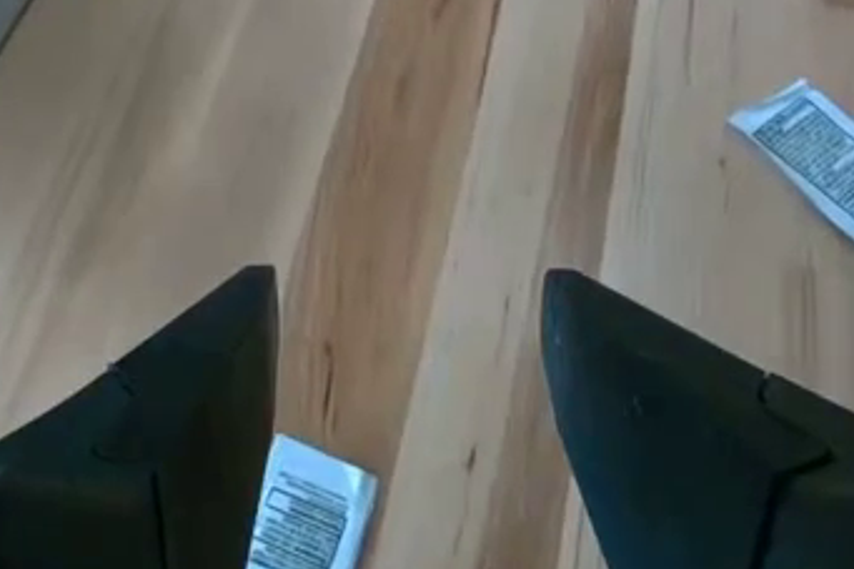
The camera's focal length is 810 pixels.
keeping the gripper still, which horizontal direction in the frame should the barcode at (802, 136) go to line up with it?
left
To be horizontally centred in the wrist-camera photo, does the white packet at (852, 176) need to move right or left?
left
